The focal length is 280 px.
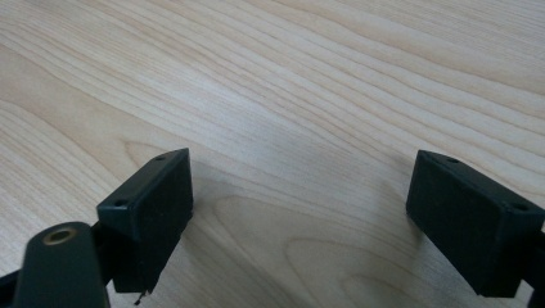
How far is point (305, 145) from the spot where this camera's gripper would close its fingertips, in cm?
1.1

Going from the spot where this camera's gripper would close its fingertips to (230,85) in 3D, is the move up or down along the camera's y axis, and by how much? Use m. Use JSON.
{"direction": "up", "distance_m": 0.038}

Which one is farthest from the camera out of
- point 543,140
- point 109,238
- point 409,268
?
point 543,140

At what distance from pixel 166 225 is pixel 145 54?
0.335 ft

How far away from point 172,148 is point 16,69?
9.5 centimetres

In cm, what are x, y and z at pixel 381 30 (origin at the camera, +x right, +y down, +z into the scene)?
(5.8, -6.6, 14.7)

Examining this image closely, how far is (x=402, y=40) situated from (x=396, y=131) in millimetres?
57

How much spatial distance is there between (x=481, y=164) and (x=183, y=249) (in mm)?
119

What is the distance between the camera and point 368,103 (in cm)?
12.5

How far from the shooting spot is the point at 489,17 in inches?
5.97

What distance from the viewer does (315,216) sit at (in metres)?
0.102

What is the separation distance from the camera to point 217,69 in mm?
135

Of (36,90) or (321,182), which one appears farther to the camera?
(36,90)

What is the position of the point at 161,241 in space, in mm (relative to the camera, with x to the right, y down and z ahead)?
(-28, 23, 71)

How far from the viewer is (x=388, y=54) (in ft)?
0.455

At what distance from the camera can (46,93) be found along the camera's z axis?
0.423ft

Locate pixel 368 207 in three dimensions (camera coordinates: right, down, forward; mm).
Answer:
(36, 20, 103)

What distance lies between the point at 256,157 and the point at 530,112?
122 millimetres

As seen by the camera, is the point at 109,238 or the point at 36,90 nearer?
the point at 109,238

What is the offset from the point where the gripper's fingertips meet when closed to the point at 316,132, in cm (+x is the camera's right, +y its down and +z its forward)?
(1.0, -1.5, 0.6)

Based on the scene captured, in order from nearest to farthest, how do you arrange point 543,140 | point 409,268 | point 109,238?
point 109,238 < point 409,268 < point 543,140

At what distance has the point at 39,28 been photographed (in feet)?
0.489

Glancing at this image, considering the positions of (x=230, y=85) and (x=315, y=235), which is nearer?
(x=315, y=235)

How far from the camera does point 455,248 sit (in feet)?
0.232

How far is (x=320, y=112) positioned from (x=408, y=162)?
0.041 meters

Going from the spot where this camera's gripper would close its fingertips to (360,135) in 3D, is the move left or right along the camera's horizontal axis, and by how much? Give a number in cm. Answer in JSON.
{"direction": "right", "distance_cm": 2.8}

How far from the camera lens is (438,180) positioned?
0.076 metres
